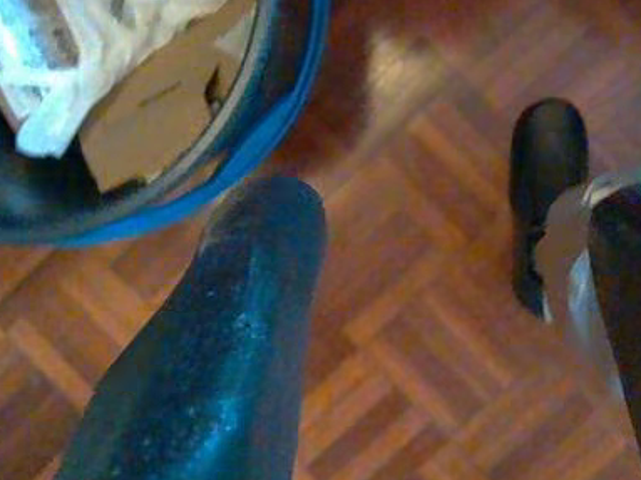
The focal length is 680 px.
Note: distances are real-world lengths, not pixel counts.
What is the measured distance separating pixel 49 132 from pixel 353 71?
0.27 m

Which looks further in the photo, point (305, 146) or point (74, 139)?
point (305, 146)

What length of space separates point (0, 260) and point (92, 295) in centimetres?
9.5

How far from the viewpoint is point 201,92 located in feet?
1.45

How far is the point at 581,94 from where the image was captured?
0.58m

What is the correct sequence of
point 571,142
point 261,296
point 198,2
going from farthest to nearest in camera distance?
point 571,142
point 198,2
point 261,296

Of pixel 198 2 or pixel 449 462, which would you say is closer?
pixel 198 2

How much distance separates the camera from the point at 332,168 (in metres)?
0.63

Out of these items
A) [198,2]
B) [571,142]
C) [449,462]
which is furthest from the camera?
[449,462]

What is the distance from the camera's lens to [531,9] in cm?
57.7

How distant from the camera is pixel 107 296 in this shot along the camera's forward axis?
67.8cm

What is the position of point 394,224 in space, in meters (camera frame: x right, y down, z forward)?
(0.068, -0.014, 0.628)

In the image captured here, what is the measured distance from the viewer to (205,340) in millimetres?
64

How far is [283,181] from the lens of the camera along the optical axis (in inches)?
3.83

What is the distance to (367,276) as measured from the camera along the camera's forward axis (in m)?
0.64

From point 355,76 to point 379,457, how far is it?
0.36 meters

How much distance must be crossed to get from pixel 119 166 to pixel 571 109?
0.38m

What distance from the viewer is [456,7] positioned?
58.7 cm

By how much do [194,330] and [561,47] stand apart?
0.59 metres

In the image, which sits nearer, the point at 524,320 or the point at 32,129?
the point at 32,129

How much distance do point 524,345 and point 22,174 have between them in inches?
17.35

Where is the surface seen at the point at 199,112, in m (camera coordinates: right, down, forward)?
(-0.077, -0.082, 0.439)

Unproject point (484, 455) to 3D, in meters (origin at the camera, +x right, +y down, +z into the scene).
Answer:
(0.156, 0.205, 0.646)
